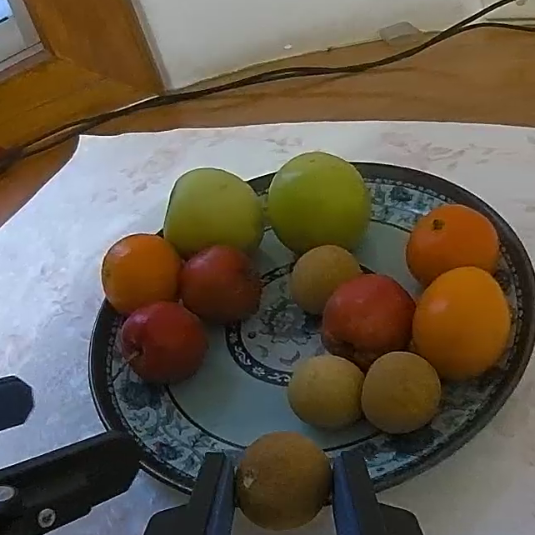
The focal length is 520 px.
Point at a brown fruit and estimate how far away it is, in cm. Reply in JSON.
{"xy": [283, 481], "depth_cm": 11.4}
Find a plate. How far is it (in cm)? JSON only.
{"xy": [523, 310], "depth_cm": 16.5}
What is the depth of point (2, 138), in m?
0.461
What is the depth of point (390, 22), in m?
0.431
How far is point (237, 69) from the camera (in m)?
0.462
